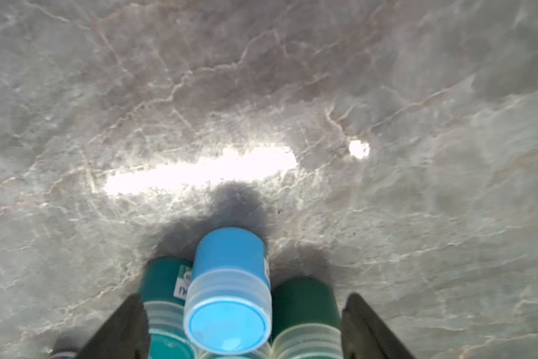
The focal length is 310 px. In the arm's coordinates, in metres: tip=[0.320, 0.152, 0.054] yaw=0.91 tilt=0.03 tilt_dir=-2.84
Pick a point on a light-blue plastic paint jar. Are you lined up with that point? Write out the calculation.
Light-blue plastic paint jar: pixel (228, 305)
Where the gripper would land: (245, 216)
Gap right in the image ~ -0.006 m
Gap up in the image ~ -0.012 m
Image right, in the arm's axes = (cos(yaw), sin(yaw)) = (cos(0.91), sin(0.91)) = (0.614, 0.790)
Image up, in the arm's axes = (-sin(yaw), cos(yaw)) = (-0.790, 0.614)
Move = gap right * image right + gap up * image up = -0.006 * (0.614, 0.790) + (-0.012) * (-0.790, 0.614) = (0.006, -0.012) m
New position = tip + move = (0.320, 0.152) + (0.006, -0.012) = (0.326, 0.140) m
Length of the move = sqrt(0.006**2 + (-0.012)**2) = 0.013 m
Lined up (within 0.02 m)? 0.013 < 0.02, so yes
